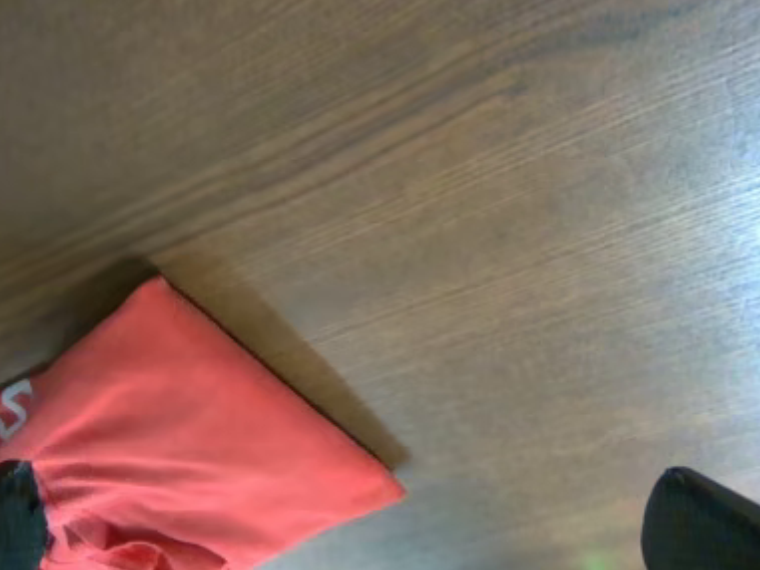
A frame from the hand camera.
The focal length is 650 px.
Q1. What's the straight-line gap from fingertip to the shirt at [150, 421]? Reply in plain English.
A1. About 0.265 m.

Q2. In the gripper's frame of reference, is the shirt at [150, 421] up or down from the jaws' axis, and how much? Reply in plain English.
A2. Go 0.144 m down.

